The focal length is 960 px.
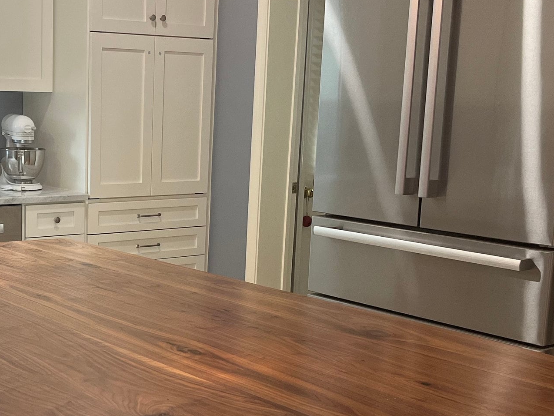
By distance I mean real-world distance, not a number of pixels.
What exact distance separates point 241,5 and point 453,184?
2145 mm

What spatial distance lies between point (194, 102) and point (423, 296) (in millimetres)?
2122

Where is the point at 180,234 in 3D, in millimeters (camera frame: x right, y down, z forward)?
(-481, 131, 4762)

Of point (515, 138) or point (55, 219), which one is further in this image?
point (55, 219)

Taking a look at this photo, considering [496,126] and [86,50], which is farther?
[86,50]

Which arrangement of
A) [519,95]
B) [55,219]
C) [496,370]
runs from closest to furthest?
[496,370], [519,95], [55,219]

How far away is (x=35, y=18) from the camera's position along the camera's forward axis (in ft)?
14.5

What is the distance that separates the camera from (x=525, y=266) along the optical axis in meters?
2.70

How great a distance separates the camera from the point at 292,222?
4.72m

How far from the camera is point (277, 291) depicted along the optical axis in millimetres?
2327

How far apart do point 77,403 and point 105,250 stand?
1.50 m

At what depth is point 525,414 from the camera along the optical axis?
55.1 inches

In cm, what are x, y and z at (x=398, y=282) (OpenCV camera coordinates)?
(36, 23, 299)

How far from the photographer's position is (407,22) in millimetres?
2915

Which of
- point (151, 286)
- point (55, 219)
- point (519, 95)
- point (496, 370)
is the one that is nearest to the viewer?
point (496, 370)

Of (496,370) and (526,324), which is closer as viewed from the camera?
(496,370)

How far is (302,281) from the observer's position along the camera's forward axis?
471 centimetres

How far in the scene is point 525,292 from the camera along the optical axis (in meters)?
2.72

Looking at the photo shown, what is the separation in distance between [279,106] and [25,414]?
3435 mm

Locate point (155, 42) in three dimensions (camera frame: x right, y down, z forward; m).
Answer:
(-0.57, -0.78, 4.55)

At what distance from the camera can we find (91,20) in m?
4.29

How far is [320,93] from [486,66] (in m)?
0.80

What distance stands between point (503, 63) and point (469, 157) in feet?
0.88
